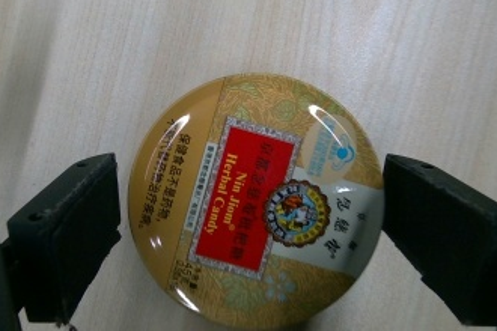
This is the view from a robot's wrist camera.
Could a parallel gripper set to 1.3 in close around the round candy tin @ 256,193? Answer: no
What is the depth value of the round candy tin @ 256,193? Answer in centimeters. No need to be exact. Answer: 9
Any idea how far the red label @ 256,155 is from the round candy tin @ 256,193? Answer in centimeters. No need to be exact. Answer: 1
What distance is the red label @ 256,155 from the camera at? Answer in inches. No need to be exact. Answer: 3
